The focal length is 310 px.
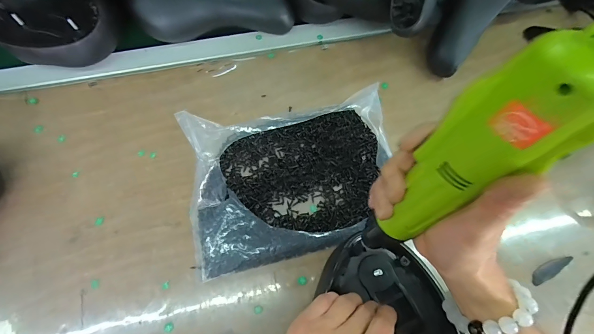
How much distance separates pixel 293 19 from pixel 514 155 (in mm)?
426

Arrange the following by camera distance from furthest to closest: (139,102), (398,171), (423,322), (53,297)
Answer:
(139,102) > (53,297) > (423,322) > (398,171)

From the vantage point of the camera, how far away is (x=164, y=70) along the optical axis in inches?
18.71

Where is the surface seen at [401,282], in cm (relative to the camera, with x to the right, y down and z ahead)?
(11.7, 12.9, 34.3)

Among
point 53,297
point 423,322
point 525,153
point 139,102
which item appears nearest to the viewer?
point 525,153

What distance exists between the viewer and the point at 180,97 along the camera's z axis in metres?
0.46

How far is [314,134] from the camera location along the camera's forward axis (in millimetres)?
441

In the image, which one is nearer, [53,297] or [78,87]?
[53,297]

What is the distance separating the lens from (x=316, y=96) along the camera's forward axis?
47.9 centimetres

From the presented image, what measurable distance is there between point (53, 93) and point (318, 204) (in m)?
0.43

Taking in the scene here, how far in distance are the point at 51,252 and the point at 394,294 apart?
42.4 centimetres

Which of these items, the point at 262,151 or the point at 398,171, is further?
the point at 262,151

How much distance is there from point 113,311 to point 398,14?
1.722ft

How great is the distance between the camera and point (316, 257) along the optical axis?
0.39 meters

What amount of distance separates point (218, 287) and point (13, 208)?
0.979 ft

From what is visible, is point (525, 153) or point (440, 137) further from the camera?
point (440, 137)

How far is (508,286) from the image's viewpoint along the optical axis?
0.23 meters

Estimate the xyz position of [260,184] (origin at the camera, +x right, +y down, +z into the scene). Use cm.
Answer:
(-5.0, 2.3, 41.6)

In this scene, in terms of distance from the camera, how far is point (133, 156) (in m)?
0.44

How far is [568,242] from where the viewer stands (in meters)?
0.40

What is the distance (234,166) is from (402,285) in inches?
10.25

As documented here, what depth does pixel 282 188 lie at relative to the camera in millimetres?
416

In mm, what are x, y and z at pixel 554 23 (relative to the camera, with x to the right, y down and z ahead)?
(434, -241, 518)
